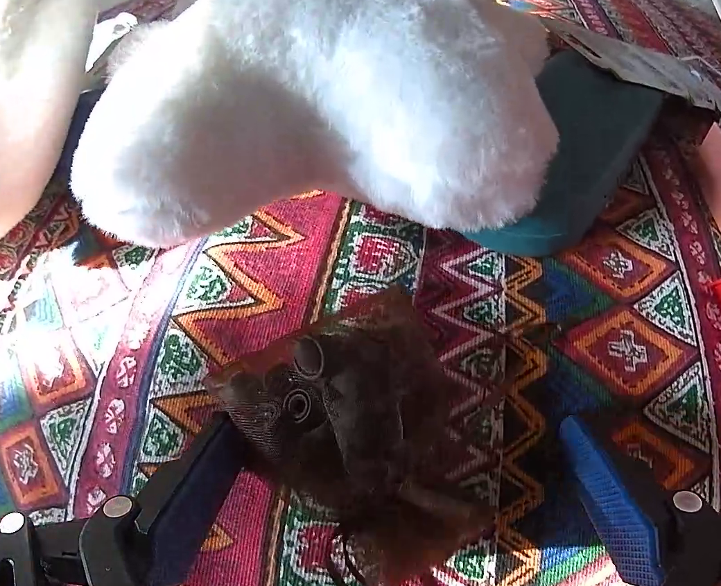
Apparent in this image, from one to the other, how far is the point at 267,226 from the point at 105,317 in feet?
0.251

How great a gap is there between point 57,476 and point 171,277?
0.296 ft

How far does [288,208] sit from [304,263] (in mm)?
30

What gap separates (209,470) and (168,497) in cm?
1.7

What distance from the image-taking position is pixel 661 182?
0.162 m

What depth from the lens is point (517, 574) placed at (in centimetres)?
9.1

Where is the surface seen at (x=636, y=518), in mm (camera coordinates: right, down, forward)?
(53, 44, 62)

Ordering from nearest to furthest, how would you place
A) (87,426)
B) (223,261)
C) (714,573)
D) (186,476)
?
(714,573), (186,476), (87,426), (223,261)

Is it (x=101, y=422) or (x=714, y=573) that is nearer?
(x=714, y=573)

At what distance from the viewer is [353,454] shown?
0.324 ft

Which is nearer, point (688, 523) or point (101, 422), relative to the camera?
point (688, 523)

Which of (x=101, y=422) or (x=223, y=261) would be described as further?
(x=223, y=261)

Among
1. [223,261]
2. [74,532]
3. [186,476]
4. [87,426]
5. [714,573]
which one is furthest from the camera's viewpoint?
[223,261]

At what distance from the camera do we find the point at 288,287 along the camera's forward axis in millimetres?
150

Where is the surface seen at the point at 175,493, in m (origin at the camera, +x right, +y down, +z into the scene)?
(-0.041, 0.042, 0.078)

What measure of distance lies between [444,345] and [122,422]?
11.3 cm

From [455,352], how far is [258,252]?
3.24 inches

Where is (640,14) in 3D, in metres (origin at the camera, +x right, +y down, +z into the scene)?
(0.285, -0.300, 0.304)

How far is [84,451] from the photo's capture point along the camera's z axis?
0.121 metres

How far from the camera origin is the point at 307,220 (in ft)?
0.545

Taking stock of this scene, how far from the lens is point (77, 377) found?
13.7 centimetres

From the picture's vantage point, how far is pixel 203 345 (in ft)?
0.458

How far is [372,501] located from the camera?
9.9cm
